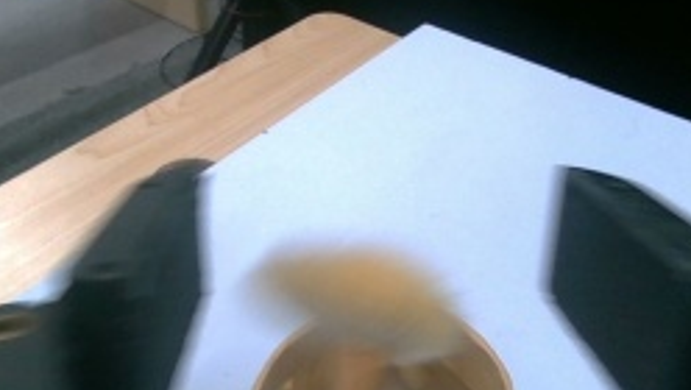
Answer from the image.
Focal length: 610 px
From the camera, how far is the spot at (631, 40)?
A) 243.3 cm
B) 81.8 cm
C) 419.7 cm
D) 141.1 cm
B) 81.8 cm
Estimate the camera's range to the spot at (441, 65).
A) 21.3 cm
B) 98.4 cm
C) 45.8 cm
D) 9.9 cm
C) 45.8 cm
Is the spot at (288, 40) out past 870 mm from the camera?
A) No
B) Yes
A) No
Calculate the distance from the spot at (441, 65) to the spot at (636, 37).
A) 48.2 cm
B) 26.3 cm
A) 48.2 cm
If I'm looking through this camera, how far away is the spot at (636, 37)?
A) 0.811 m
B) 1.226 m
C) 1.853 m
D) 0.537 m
A) 0.811 m
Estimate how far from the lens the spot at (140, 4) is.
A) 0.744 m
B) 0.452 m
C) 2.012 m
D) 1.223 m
C) 2.012 m
